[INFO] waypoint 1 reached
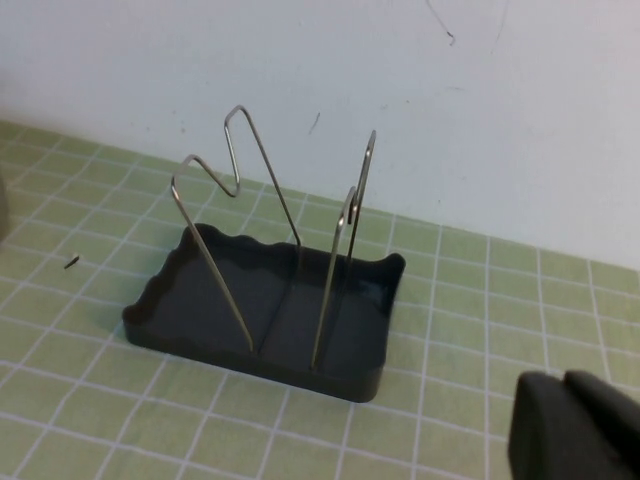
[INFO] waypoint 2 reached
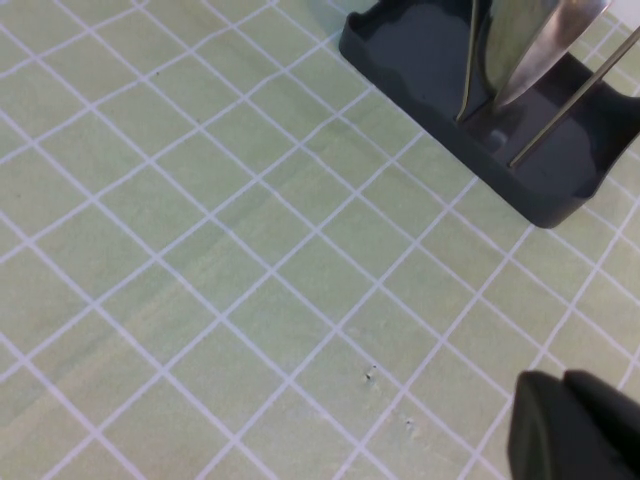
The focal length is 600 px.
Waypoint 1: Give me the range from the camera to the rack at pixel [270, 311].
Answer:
508mm
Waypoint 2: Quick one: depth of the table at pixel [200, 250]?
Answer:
333mm
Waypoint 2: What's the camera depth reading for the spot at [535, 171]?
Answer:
427mm
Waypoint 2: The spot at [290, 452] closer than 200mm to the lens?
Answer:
no
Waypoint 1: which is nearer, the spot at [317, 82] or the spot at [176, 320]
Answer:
the spot at [176, 320]
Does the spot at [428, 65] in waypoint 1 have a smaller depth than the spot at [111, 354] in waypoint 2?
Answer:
no
